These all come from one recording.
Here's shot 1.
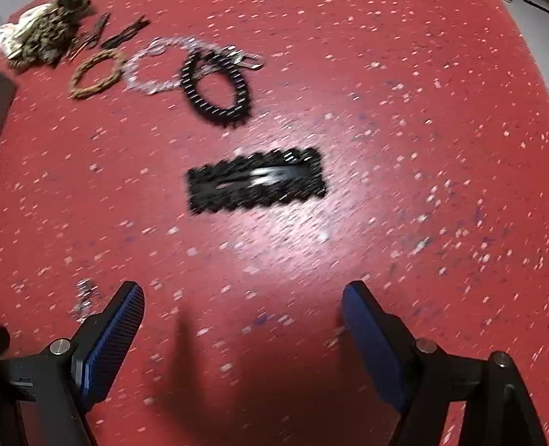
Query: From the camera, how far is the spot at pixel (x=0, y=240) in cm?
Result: 18.5cm
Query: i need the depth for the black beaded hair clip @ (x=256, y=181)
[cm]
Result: 16.2cm
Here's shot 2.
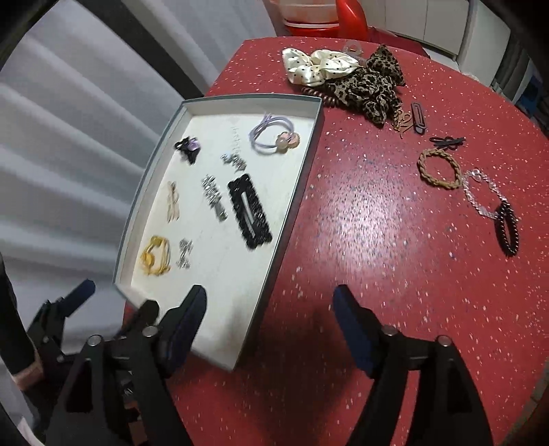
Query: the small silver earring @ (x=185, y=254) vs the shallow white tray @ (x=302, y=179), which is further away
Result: the small silver earring
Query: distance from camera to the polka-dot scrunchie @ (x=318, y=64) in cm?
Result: 20.3cm
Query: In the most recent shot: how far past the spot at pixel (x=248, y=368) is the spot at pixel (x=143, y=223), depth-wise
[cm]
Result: 7.0cm
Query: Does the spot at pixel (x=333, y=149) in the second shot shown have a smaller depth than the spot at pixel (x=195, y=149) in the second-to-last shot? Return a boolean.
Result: false
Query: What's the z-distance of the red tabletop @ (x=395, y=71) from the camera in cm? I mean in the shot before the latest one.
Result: 17.4cm
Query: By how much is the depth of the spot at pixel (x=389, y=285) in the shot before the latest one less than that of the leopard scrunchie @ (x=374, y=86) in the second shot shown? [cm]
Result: 2.6cm
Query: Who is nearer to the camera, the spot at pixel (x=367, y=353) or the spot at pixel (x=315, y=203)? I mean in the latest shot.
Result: the spot at pixel (x=367, y=353)
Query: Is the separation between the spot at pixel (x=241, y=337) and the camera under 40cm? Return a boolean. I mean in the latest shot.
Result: true
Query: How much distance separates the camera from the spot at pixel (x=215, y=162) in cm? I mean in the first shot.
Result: 17.4cm
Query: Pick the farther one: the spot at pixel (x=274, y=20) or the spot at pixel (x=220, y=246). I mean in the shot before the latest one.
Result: the spot at pixel (x=274, y=20)
